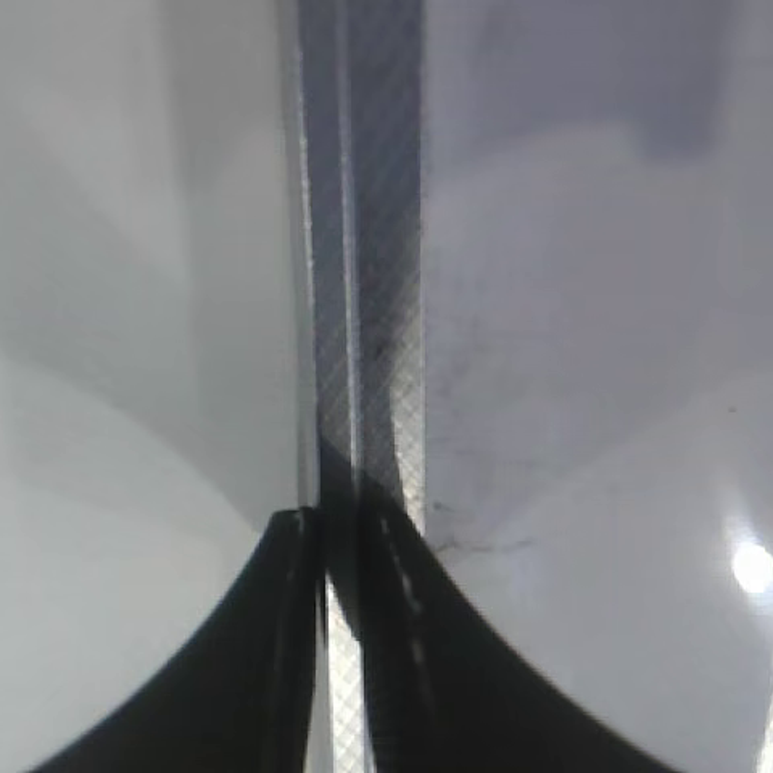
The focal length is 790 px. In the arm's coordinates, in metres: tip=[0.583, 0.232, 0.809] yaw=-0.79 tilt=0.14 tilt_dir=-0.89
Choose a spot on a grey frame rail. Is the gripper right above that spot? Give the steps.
Grey frame rail: pixel (366, 322)
Where the gripper would land: (333, 538)
Gap right in the image ≈ 0.005 m
Gap up in the image ≈ 0.035 m
Image right, in the arm's axes = (cos(yaw), sin(yaw)) = (cos(-0.79), sin(-0.79)) = (0.704, -0.710)
Image up, in the arm's axes = (-sin(yaw), cos(yaw)) = (0.710, 0.704)
Move = gap right × image right + gap up × image up = 0.005 × (0.704, -0.710) + 0.035 × (0.710, 0.704) = (0.028, 0.021) m
New position = tip + move = (0.583, 0.232) + (0.028, 0.021) = (0.611, 0.253) m
Distance to move = √(0.028² + 0.021²) = 0.035 m
Lined up (within 0.02 m)? 0.035 ≥ 0.02, so no
